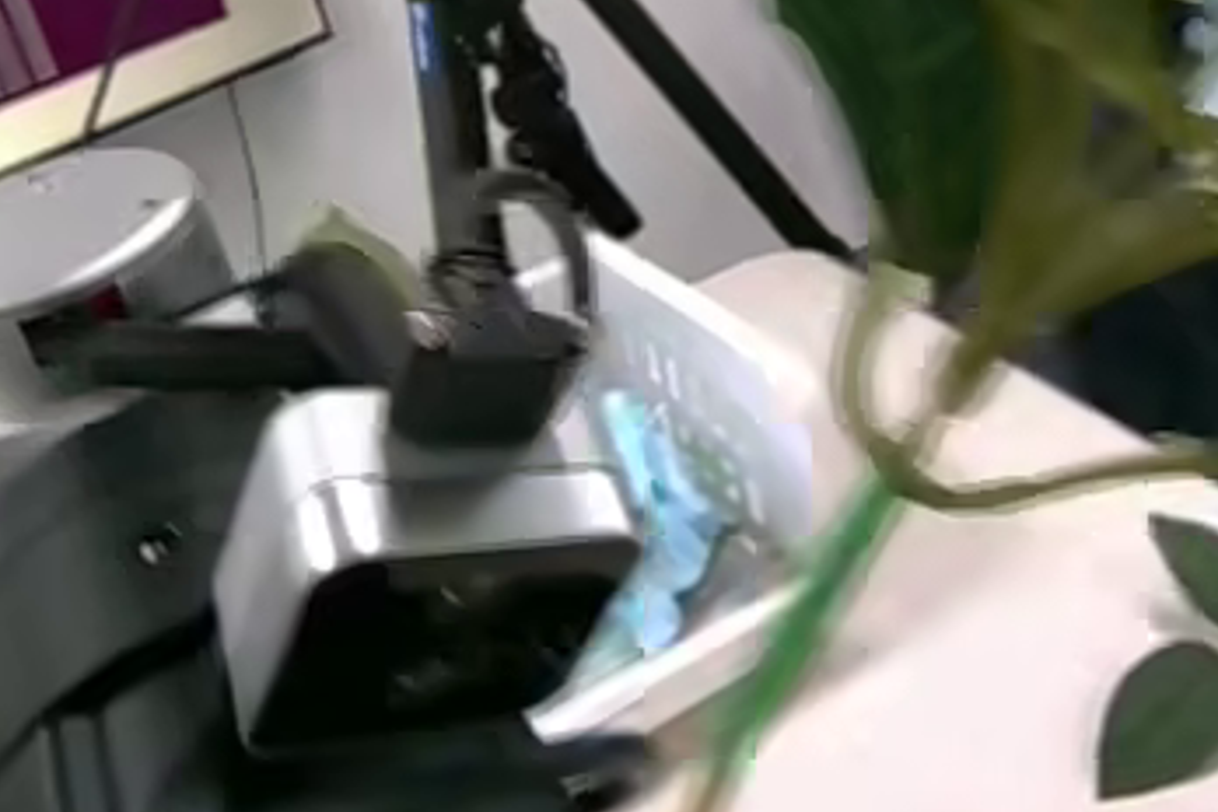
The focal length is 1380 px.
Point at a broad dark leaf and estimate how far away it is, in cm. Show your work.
Position in the image: (1181, 708)
Opposite edges: (1169, 645), (1169, 782)
Size in the image = 782 - 645 = 137 px
Physical size: about 5.2 cm
Distance from the camera = focal length * physical size / size in the image = 1380 * 5.2 / 137 = 52.4 cm
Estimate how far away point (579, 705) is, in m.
0.559
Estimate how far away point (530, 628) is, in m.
0.173
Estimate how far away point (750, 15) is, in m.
2.341
